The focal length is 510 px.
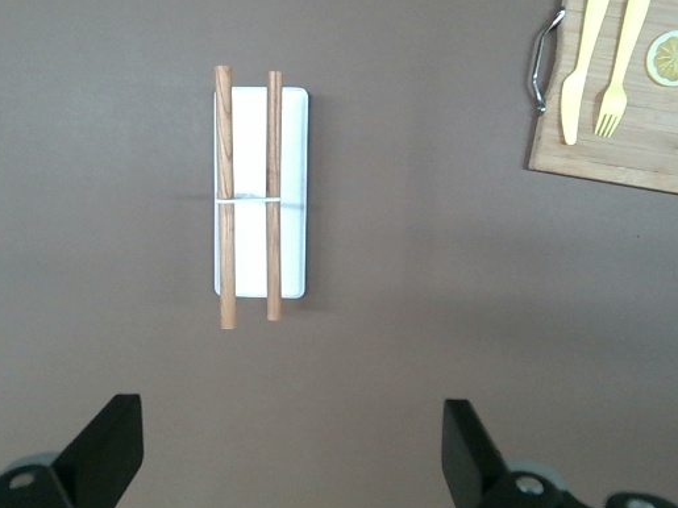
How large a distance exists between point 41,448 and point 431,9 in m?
0.71

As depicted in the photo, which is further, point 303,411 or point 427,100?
point 303,411

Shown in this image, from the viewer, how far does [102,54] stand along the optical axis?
0.56m

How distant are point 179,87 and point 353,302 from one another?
0.32 meters

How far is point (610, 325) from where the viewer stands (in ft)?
2.04

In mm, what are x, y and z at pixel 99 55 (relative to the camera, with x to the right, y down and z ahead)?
(-273, -226, 563)

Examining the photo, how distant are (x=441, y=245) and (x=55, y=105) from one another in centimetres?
47.7

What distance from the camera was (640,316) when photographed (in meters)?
0.62

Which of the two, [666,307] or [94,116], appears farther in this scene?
[666,307]

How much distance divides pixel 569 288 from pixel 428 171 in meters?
0.22

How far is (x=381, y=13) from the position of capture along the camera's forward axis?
22.11 inches

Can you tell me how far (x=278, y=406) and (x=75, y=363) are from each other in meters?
0.25

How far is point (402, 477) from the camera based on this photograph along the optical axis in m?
0.65

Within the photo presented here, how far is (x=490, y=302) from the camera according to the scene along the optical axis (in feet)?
2.02

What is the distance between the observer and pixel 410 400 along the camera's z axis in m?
0.63

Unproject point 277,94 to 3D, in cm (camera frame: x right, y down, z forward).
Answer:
(-5.8, -15.0, 47.1)

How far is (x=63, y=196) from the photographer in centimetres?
58.8

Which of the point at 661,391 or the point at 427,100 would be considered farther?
the point at 661,391

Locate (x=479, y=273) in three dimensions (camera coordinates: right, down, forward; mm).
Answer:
(167, 22, 610)

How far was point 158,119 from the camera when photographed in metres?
0.58

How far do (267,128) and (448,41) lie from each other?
0.24 meters
